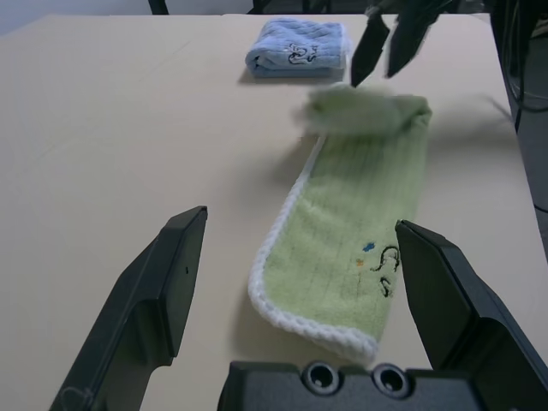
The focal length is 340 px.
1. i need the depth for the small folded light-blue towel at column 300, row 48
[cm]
46.1 cm
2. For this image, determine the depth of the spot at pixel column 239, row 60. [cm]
53.3 cm
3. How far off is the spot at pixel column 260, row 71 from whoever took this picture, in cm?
48.4 cm
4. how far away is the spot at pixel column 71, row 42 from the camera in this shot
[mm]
645 mm
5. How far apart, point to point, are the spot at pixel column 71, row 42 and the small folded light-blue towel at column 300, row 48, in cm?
47.3 cm
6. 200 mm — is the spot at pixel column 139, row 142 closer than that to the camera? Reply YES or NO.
NO
